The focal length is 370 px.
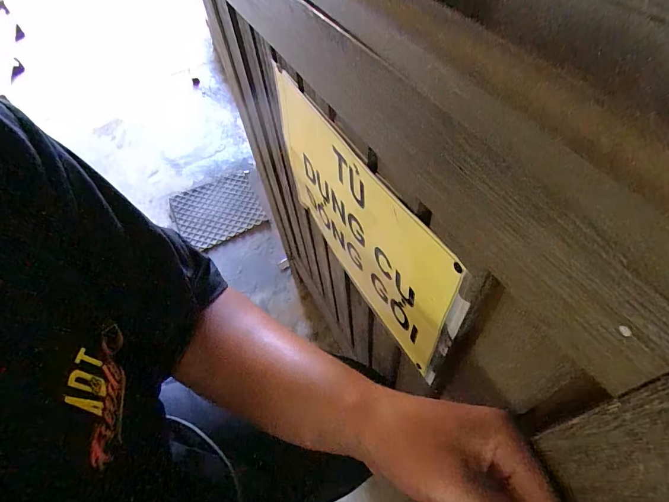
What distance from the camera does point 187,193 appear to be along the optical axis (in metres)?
1.44

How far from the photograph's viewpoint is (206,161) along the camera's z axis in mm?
1533

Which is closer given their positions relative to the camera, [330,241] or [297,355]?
[297,355]

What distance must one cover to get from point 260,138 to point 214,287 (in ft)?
1.32

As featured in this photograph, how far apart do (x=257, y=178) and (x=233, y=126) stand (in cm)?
52.8

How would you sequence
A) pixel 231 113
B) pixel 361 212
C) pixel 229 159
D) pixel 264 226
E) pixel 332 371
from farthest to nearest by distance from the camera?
1. pixel 231 113
2. pixel 229 159
3. pixel 264 226
4. pixel 361 212
5. pixel 332 371

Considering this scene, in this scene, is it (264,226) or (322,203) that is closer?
(322,203)

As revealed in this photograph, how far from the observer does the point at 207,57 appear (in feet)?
7.66

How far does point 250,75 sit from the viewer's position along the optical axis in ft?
1.72

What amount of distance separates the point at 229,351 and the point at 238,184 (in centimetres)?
117.4

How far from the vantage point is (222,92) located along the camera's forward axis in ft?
6.39

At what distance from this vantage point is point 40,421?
325mm

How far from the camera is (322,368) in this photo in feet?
0.96

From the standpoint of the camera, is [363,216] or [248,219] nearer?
[363,216]

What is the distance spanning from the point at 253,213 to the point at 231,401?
1014 millimetres

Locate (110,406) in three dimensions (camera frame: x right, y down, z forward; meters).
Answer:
(-0.150, 0.104, 0.246)

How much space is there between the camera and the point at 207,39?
7.521ft

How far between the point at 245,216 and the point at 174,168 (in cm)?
49.8

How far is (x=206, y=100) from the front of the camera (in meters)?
1.96

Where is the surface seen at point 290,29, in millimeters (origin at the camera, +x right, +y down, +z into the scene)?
(-38, -194, 322)

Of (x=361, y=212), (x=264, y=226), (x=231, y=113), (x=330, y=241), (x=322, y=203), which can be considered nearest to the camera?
(x=361, y=212)

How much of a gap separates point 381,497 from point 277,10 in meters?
0.83

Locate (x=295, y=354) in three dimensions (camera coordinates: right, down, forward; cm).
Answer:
(-3.3, 8.7, 30.9)
